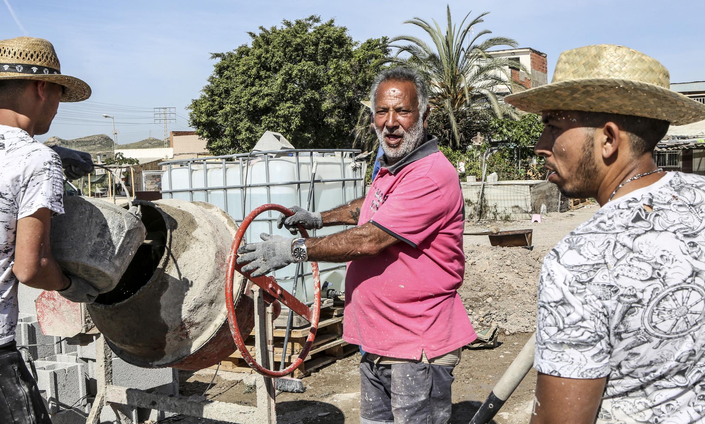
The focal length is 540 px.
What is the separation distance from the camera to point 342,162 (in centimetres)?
597

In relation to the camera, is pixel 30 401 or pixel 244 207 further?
pixel 244 207

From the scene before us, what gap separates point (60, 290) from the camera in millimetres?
2047

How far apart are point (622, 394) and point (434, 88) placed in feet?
63.9

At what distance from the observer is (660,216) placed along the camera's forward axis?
3.53 ft

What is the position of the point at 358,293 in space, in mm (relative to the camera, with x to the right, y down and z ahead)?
(26, 361, 2381)

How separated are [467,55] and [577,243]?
1922cm

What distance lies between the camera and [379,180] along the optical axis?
2.53 m

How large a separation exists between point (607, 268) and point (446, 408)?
1472 millimetres

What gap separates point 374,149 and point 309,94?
6.31 metres

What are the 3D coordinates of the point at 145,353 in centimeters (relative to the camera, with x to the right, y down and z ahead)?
(-104, 71, 271)

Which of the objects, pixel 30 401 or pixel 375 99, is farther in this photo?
pixel 375 99

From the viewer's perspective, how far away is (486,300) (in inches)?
276

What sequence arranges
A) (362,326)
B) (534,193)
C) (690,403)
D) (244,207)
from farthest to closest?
(534,193)
(244,207)
(362,326)
(690,403)

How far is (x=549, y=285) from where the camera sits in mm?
1059

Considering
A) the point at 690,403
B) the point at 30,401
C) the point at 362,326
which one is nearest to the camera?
the point at 690,403

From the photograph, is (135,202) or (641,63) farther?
(135,202)

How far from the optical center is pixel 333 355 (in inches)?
213

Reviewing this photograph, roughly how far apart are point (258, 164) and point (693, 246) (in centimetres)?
465

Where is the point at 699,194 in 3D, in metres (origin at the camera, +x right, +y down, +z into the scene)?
(0.72, -0.04, 1.12)

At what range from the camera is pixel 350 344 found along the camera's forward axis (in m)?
5.81

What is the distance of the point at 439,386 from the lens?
89.2 inches

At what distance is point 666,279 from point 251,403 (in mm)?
4067
